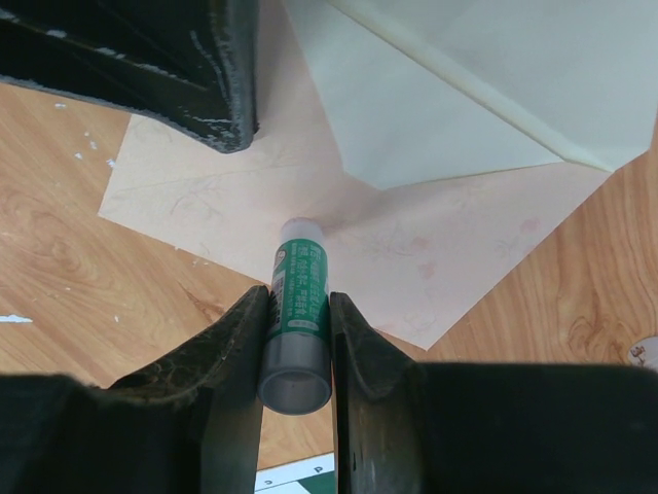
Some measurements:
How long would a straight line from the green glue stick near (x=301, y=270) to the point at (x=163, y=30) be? 3.1 inches
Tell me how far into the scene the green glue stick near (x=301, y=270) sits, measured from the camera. 5.6 inches
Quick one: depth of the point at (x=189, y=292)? 7.6 inches
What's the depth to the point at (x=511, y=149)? 6.3 inches
